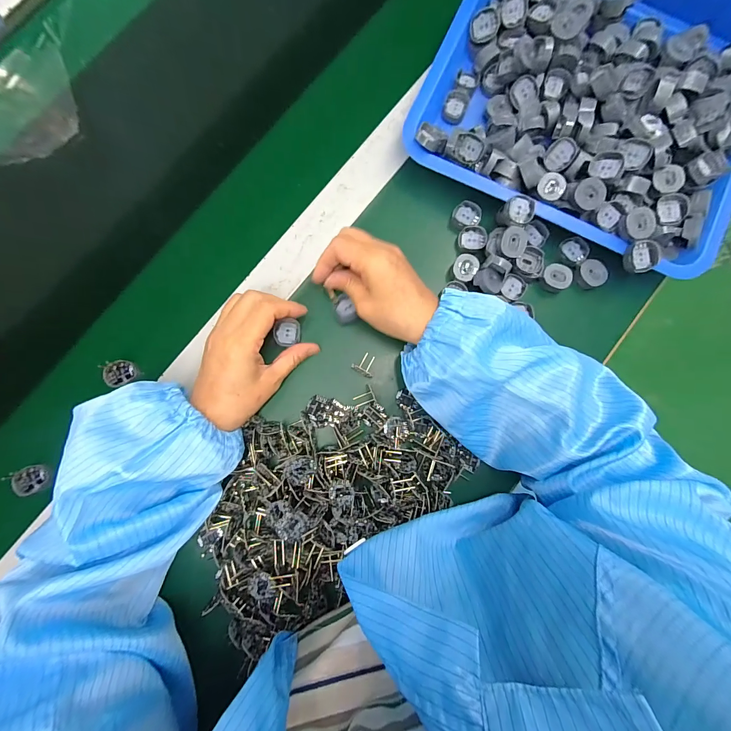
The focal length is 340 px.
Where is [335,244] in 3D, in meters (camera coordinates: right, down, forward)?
(-0.026, -0.106, 0.298)

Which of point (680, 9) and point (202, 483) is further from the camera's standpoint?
point (680, 9)

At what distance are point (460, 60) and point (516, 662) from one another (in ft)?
1.71

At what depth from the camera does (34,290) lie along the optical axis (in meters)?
0.60

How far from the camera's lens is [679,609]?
0.16 meters

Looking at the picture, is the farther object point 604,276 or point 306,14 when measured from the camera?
point 306,14

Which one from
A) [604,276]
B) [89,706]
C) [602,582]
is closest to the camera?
[602,582]

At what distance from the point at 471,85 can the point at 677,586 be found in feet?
1.52

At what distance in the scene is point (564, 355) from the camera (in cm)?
29.3

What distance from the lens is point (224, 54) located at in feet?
2.11

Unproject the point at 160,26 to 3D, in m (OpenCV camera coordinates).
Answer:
(-0.326, -0.539, 0.542)

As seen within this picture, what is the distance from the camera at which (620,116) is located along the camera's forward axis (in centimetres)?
33.1

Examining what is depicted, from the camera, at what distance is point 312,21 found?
0.71m

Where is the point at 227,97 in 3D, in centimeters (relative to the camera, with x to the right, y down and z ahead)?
(-28.2, -55.0, 69.8)

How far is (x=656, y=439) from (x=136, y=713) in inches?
17.59

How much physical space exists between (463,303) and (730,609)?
23.8 cm

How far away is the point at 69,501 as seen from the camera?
239mm

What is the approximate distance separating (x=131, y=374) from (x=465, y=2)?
0.51 metres

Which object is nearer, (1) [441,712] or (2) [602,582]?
(1) [441,712]

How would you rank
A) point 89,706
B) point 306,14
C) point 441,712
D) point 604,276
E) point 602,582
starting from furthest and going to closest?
point 306,14
point 604,276
point 89,706
point 602,582
point 441,712

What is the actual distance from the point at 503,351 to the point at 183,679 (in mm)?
380

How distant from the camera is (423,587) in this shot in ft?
0.85

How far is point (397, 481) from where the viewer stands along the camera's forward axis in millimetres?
314
